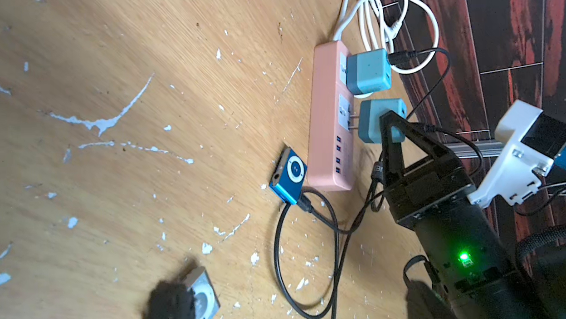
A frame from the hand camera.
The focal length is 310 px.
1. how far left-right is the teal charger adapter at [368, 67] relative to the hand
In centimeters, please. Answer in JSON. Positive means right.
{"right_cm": 8.2}
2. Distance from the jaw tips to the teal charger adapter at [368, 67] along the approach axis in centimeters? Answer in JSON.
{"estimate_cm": 25.7}
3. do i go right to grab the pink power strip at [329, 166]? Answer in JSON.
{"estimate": true}
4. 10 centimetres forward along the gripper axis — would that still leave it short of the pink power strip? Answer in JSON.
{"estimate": true}
